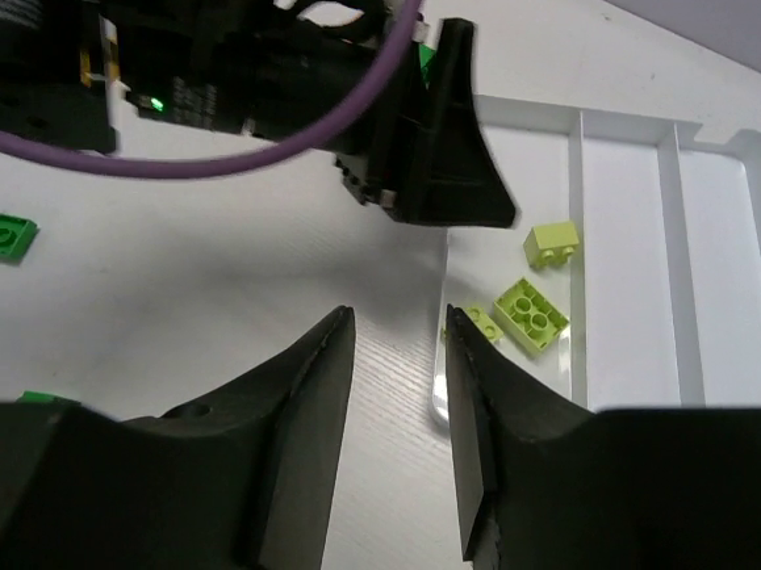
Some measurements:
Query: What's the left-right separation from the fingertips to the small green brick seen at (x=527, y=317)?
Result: right: 82 millimeters
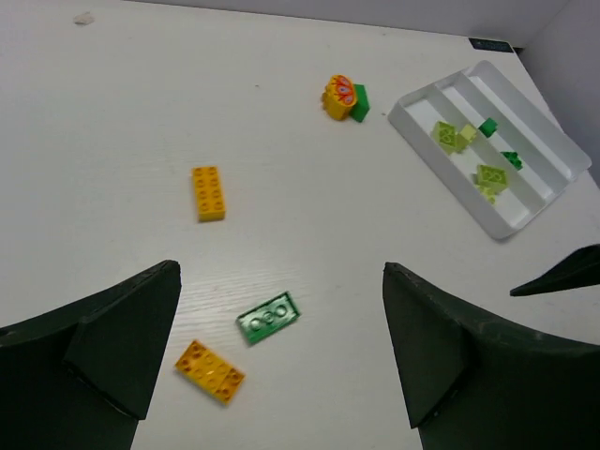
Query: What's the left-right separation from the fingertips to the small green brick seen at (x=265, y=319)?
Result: left: 25 millimeters
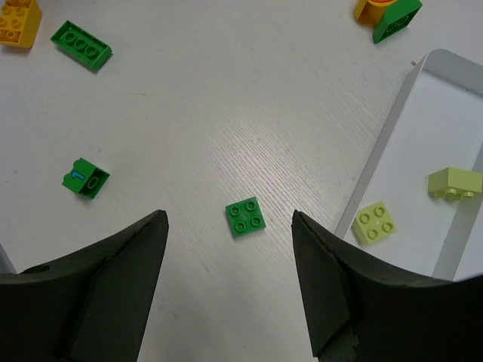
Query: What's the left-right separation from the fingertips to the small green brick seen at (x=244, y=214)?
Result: right: 8 millimeters
